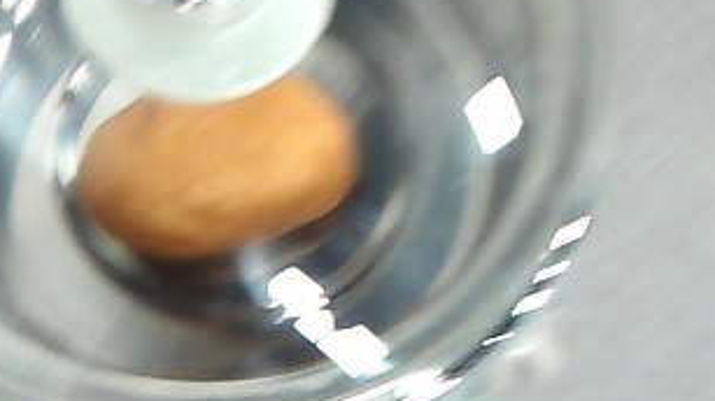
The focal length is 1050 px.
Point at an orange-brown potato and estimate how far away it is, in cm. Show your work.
Location: (213, 171)
Edge pixels: (74, 197), (357, 148)
Size in the image = √((357 - 74)² + (197 - 148)²) = 287 px
Physical size ≈ 10.3 cm
Distance from the camera = focal length × physical size / size in the image = 1050 × 10.3 / 287 = 37.7 cm
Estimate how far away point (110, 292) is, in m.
0.401
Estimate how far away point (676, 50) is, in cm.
48.1
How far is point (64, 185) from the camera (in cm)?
39.4
